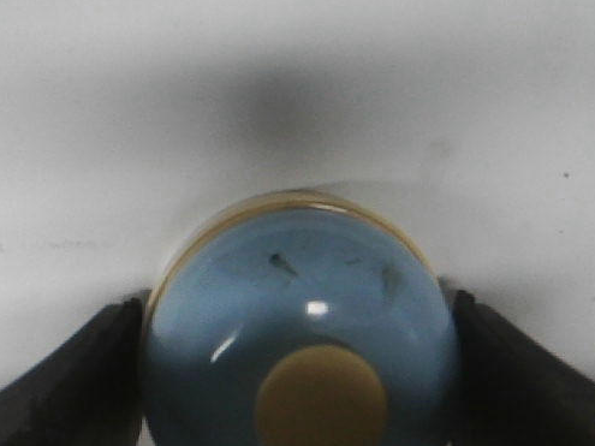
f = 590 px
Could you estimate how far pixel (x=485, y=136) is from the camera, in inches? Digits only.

5.1

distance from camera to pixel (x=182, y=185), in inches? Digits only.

4.9

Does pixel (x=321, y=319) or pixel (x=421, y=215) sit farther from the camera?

pixel (x=421, y=215)

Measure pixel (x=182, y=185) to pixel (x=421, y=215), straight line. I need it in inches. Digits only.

2.1

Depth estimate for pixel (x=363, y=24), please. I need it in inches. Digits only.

5.0

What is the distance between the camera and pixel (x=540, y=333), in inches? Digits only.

5.2

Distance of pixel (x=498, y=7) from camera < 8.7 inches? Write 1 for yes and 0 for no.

1

